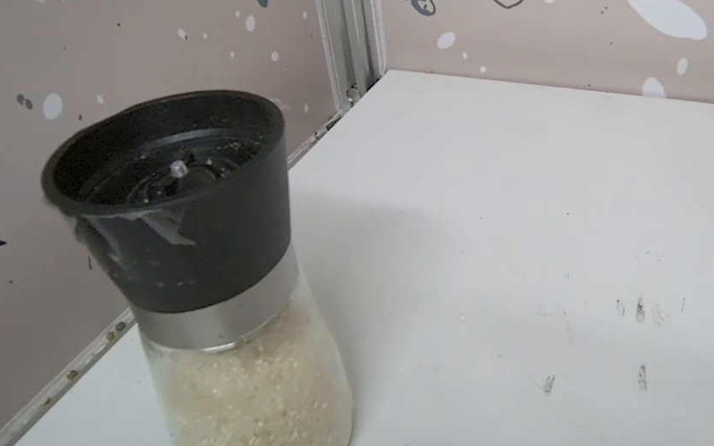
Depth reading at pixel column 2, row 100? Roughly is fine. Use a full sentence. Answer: The estimated depth of pixel column 2, row 100 from the camera is 31 cm.
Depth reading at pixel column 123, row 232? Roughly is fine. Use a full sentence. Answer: The estimated depth of pixel column 123, row 232 from the camera is 15 cm.
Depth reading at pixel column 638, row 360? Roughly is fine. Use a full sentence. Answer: The estimated depth of pixel column 638, row 360 from the camera is 24 cm.
